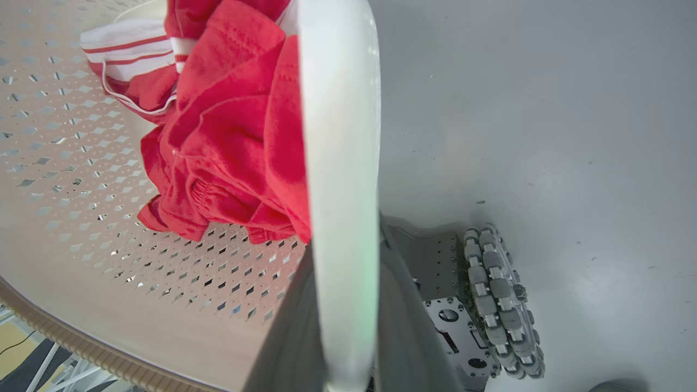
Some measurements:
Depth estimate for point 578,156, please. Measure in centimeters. Looking through the camera, point 578,156 is about 39.1 cm away.
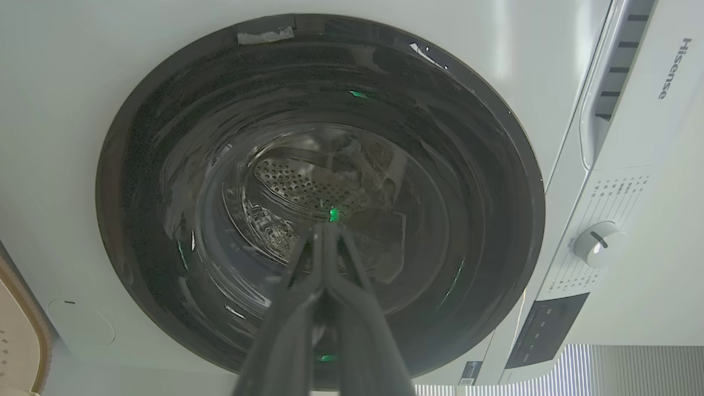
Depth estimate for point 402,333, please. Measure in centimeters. Looking through the camera, point 402,333 is about 48.8 cm away.
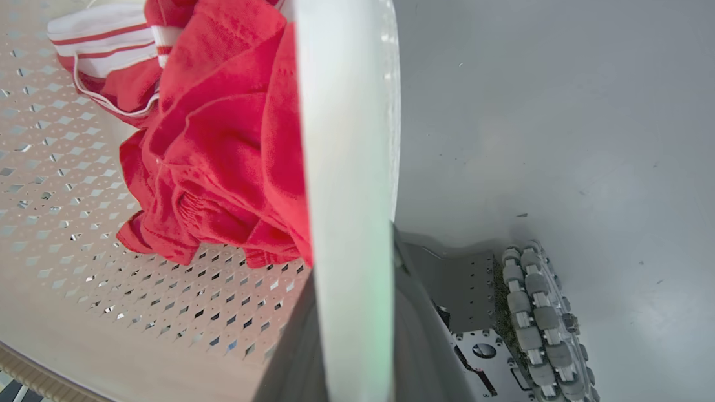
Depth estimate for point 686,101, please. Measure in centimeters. Looking through the camera, point 686,101 is about 34.6 cm away.
